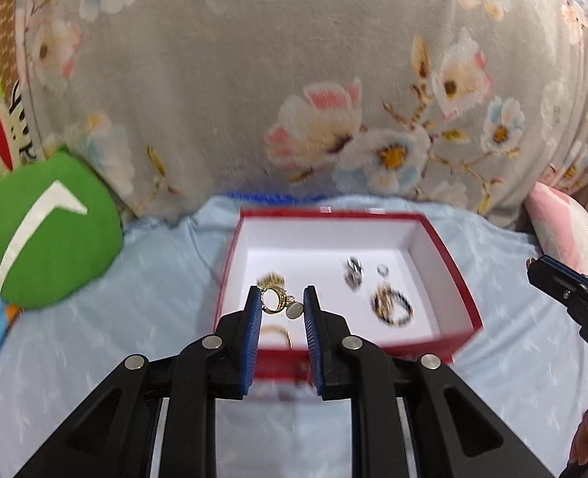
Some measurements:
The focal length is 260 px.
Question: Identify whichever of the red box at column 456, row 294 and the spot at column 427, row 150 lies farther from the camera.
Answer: The farther one is the spot at column 427, row 150.

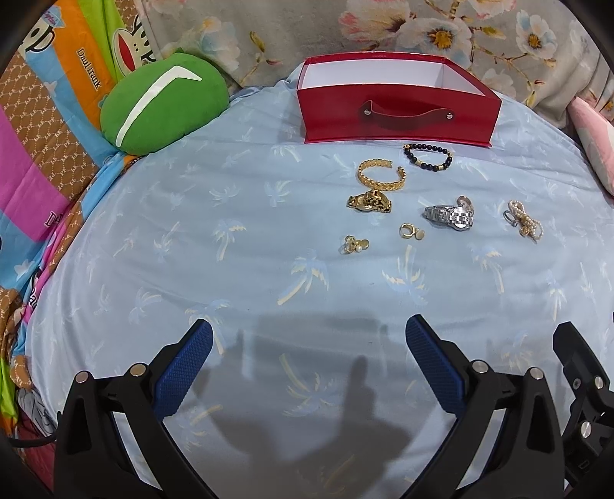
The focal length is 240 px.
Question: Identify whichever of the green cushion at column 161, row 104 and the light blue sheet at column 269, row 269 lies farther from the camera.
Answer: The farther one is the green cushion.

